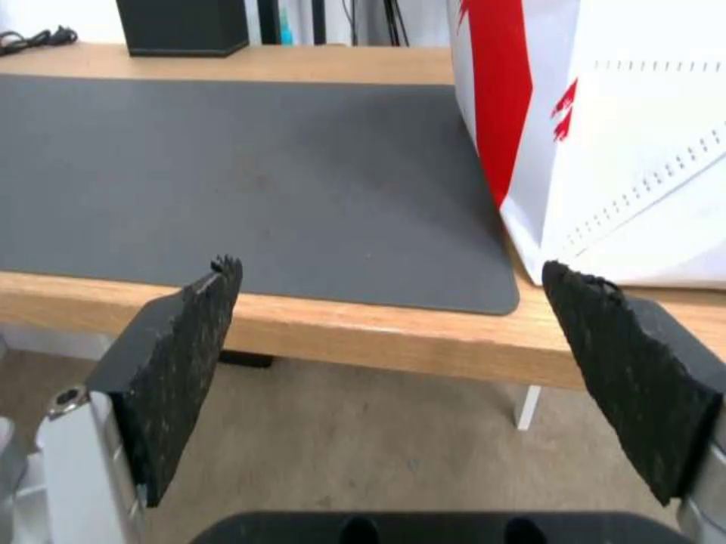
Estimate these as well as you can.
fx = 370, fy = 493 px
Between the point at <138, 292> and the point at <522, 479>, the one more in the foreground is the point at <138, 292>.
Between the point at <537, 306> and the point at <367, 385>, the one more in the foreground is the point at <537, 306>.
Between the point at <305, 347> and the point at <77, 234>, the one more in the foreground is the point at <305, 347>.
